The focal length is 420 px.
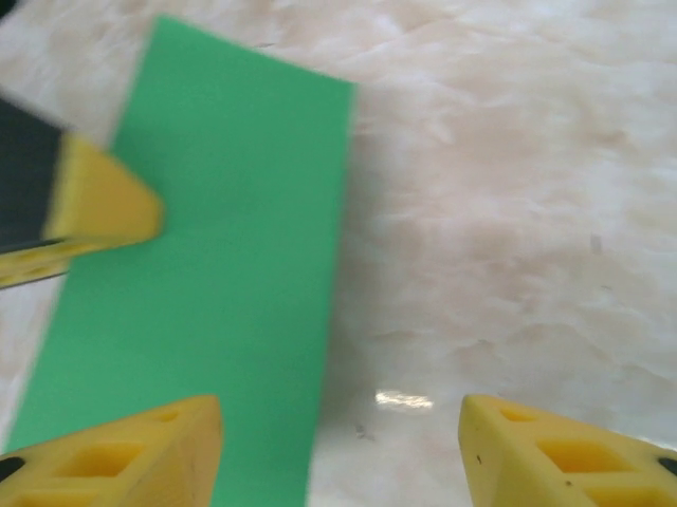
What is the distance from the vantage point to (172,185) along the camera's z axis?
161 mm

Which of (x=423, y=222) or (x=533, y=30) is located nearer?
(x=423, y=222)

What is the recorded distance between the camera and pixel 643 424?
0.556 ft

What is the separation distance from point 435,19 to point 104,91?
0.26m

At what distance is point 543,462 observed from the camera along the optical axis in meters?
0.06

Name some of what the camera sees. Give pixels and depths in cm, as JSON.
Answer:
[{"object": "paper", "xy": [223, 265], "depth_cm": 15.7}, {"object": "pale marbled table", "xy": [508, 211], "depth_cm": 21.4}]

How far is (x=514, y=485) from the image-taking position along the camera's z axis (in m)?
0.07

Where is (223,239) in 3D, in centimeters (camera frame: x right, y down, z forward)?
(-4.4, -0.7, 16.0)

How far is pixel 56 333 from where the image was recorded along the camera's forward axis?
13.6 centimetres

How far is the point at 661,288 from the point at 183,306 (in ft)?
0.67

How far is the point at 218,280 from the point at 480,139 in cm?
16.4

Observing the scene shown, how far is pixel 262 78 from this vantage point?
0.624 ft

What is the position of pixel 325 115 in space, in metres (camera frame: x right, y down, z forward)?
(-0.006, -0.067, 0.195)

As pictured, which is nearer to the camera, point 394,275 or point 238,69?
point 238,69

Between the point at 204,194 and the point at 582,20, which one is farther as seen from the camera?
the point at 582,20

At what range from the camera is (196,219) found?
16.0cm

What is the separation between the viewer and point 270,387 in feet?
0.49

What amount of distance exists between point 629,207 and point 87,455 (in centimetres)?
23.3
